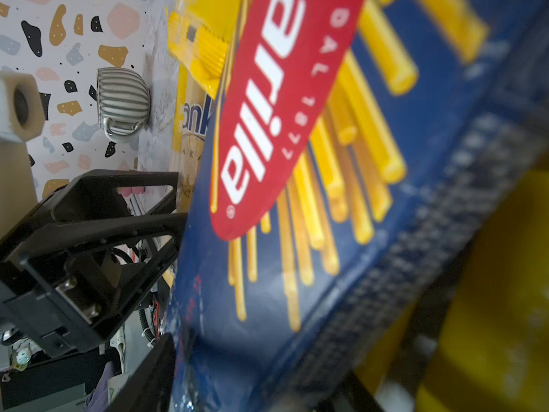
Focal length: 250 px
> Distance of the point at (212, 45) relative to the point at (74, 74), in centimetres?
53.4 centimetres
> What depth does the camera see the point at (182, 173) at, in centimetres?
18.0 centimetres
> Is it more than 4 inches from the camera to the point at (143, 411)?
No
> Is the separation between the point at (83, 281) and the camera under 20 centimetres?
Yes
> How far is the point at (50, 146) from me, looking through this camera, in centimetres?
45.3 centimetres
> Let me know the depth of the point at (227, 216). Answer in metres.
0.069 metres
